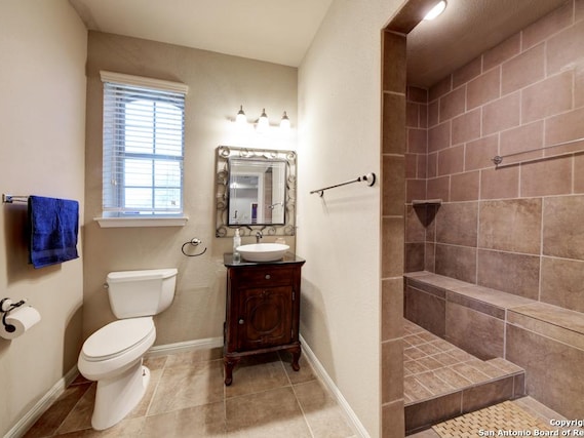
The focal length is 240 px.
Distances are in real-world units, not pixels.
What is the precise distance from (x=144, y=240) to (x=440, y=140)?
3.06m

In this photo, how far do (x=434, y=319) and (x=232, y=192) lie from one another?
7.01 feet

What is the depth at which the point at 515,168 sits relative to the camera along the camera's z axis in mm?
1941

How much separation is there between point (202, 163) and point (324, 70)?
4.03ft

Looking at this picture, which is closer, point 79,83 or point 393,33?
point 393,33

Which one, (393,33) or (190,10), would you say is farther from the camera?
(190,10)

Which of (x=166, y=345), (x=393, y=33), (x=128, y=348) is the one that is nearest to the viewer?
(x=393, y=33)

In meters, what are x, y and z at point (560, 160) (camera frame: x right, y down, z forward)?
(1.87, -0.41, 1.68)

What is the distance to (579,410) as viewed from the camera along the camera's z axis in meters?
1.29

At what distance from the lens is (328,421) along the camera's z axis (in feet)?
4.50

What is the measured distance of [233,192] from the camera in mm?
2113

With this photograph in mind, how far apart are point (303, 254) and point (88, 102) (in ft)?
6.92

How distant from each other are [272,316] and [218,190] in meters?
1.15

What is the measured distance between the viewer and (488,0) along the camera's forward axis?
5.09 ft

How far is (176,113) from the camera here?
2.02 m

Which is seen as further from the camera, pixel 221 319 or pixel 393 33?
pixel 221 319

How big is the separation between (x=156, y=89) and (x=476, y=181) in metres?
2.93

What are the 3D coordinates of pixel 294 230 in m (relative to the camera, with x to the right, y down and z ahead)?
(0.02, 0.11, 2.30)

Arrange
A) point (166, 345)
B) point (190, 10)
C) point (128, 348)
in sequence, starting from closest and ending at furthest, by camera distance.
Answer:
point (128, 348), point (190, 10), point (166, 345)

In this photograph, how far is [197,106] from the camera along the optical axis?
2054 millimetres

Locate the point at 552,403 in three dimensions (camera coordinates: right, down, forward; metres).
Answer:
(1.51, 1.07, 1.40)

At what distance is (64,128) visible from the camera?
5.18 feet

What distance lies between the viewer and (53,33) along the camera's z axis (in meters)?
1.48
